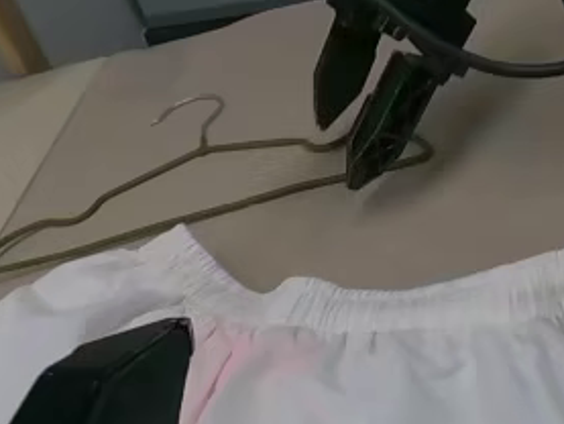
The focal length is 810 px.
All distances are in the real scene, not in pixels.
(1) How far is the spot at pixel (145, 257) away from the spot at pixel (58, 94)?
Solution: About 33.6 cm.
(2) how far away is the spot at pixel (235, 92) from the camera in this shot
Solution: About 57.9 cm.
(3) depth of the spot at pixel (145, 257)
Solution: About 39.3 cm.
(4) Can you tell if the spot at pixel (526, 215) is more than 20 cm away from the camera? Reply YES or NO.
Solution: YES.
